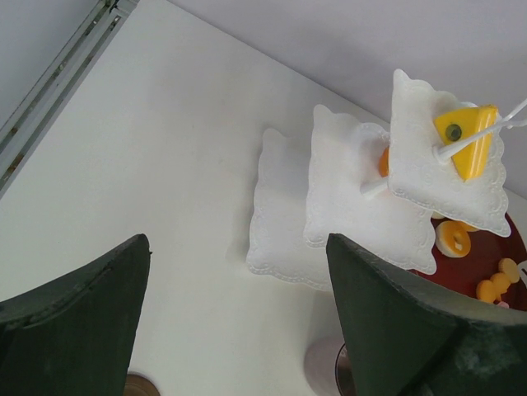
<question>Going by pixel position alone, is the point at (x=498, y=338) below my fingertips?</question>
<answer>yes</answer>
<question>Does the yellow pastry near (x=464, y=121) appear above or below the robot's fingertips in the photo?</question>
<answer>above</answer>
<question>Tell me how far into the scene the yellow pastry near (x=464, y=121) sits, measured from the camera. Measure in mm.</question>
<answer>approximately 349 mm</answer>
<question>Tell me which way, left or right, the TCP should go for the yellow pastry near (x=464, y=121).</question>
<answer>right</answer>
